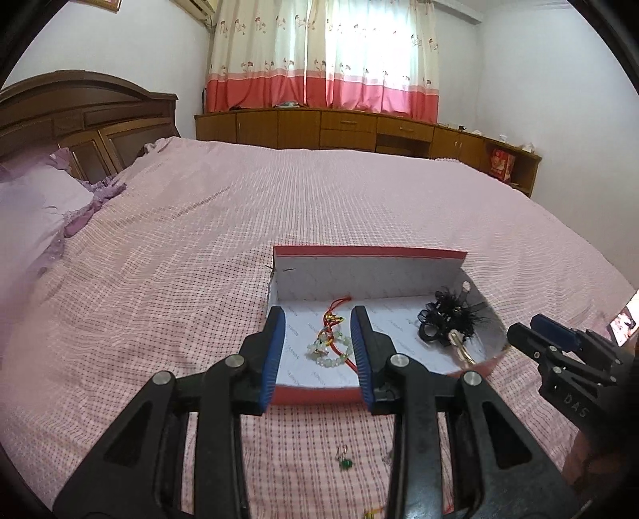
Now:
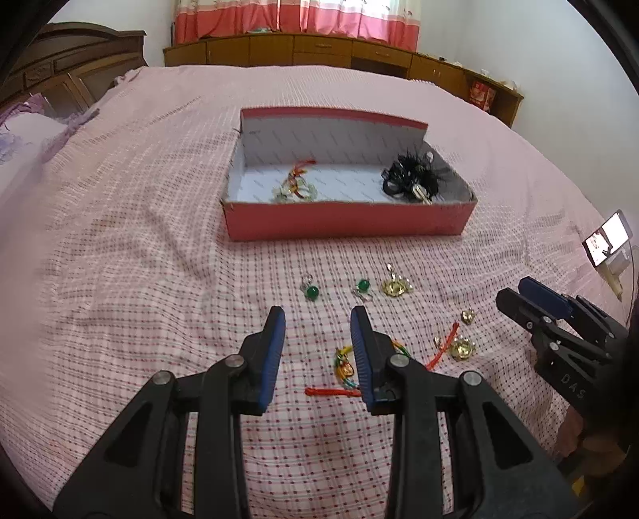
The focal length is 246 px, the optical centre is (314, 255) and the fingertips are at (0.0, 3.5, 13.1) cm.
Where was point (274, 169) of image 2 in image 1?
[308, 309]
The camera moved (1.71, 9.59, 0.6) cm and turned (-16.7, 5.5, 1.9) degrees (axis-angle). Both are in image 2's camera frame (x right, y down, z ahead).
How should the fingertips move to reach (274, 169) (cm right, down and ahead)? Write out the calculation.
Match in image 1: (308, 309)
Lens distortion: too large to triangulate
Depth by eye ~ 32.5 cm
Right of the camera ~ -5.6 cm
Down from the camera ~ -12.0 cm
Offset = (right, down, depth) - fingertips = (-5.6, -12.0, 32.5) - (0.0, 3.5, 13.1) = (-5.6, -15.5, 19.4) cm
Is that point where the fingertips would close? no
